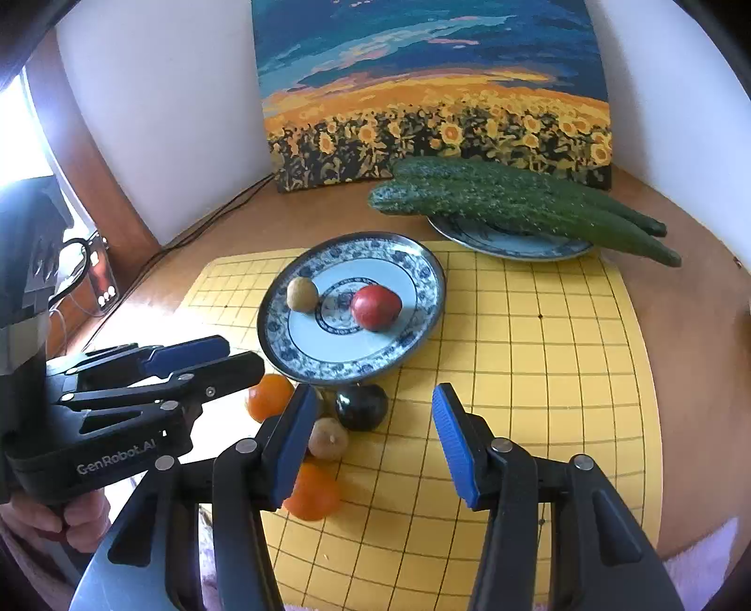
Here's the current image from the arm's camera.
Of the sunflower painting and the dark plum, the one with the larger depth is the sunflower painting.
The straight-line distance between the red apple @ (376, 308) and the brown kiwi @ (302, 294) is 7cm.
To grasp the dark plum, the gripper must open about 3cm.
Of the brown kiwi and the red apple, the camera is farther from the brown kiwi.
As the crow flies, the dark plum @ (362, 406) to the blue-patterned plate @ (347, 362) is 5cm.
